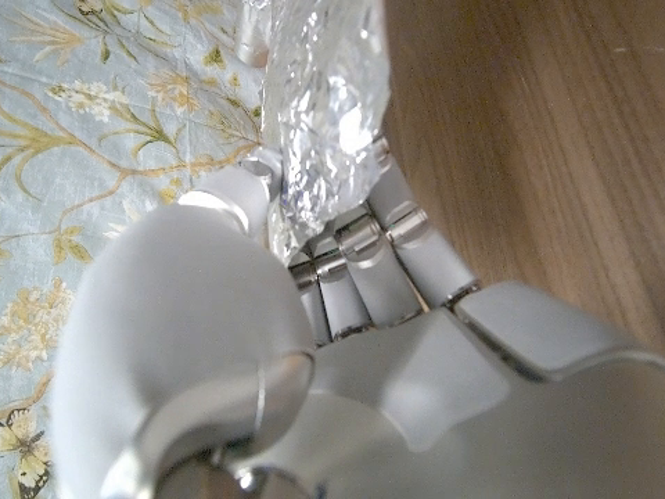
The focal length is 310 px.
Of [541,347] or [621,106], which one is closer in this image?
[541,347]

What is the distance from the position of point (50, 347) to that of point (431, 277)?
1.450 ft

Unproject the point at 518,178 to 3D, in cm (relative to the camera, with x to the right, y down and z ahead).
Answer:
(13.9, -4.9, 24.1)

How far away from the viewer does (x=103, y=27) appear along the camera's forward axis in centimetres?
55.3

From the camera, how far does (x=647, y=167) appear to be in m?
0.184

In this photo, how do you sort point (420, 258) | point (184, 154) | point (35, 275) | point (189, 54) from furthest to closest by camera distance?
point (189, 54)
point (184, 154)
point (35, 275)
point (420, 258)

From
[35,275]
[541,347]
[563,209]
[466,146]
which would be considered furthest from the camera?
[35,275]

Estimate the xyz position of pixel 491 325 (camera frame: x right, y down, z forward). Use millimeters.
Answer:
(34, 15, 68)

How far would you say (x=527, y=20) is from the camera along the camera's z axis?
0.245 meters

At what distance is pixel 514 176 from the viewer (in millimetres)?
243

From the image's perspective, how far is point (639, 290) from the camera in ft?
0.600

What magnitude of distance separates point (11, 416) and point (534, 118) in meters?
0.544

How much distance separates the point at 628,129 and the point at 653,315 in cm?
9.9

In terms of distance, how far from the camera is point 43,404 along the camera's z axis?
317 mm

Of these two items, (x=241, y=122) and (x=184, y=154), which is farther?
(x=241, y=122)

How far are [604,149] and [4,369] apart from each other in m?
0.557

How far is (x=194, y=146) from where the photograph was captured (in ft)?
1.835

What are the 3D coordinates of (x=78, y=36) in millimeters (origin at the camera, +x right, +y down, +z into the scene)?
(-440, -338, 517)

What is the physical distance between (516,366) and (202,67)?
761mm

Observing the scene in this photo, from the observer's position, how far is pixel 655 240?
179mm

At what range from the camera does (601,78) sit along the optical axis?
205 mm

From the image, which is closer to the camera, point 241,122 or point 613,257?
point 613,257

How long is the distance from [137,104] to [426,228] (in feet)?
2.000
